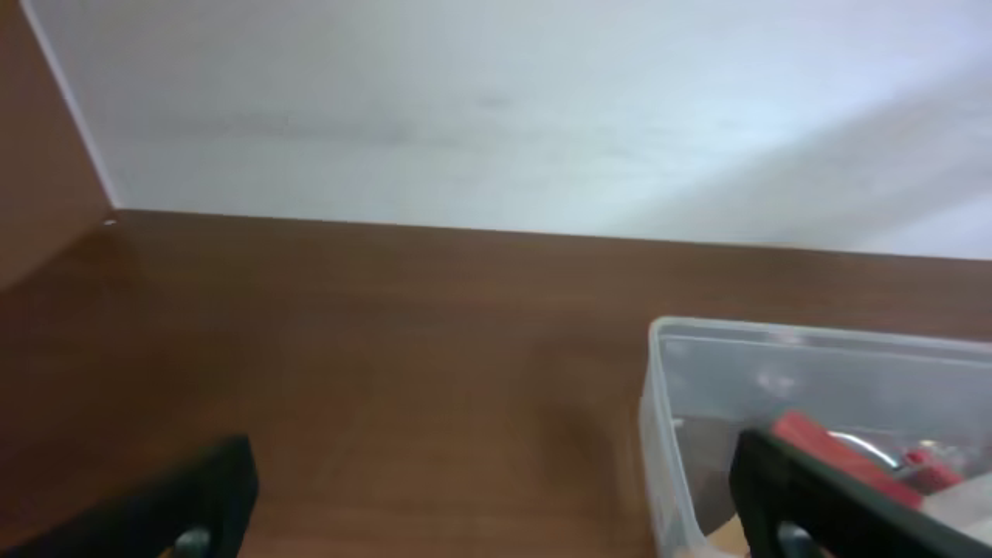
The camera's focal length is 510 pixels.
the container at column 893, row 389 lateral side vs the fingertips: right
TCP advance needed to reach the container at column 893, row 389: 24.7 cm
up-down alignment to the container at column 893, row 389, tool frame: 18.0 cm down
